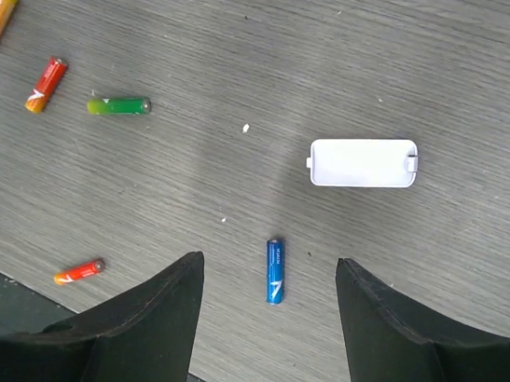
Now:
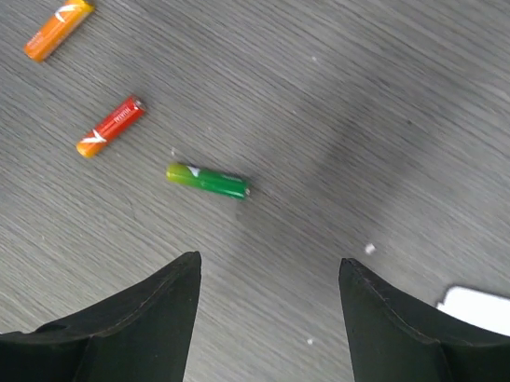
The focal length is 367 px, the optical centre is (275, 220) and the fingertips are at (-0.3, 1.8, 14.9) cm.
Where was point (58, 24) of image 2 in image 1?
out of view
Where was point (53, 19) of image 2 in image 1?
out of view
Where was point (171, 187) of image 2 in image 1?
[96, 121]
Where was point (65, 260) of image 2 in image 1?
[40, 202]
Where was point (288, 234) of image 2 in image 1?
[186, 134]
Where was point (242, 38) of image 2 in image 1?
out of view
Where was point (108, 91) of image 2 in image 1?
[40, 60]
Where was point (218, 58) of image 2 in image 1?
[107, 12]
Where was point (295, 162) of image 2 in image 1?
[176, 75]
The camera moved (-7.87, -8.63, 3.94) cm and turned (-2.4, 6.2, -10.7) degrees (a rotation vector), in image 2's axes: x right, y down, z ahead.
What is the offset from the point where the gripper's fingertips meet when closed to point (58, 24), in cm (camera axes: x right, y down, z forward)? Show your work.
Same point in image 1: out of view, so can't triangulate
Depth by eye: about 17.9 cm
Right of the camera: about -10.8 cm
Down from the camera: about -9.7 cm
From the fingertips = (right, down, depth) - fingertips = (-10.8, -9.7, 17.9) - (-0.3, 1.8, 14.9) = (-10.5, -11.5, 3.0) cm
Between the fingers? no
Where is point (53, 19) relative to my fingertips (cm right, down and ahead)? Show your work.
Same point in image 1: out of view, so can't triangulate
Depth by eye: about 17.9 cm
Right of the camera: about -11.0 cm
Down from the camera: about -10.0 cm
From the fingertips = (right, down, depth) - fingertips = (-11.0, -10.0, 17.9) - (-0.3, 1.8, 14.9) = (-10.7, -11.8, 3.0) cm
Between the fingers? no
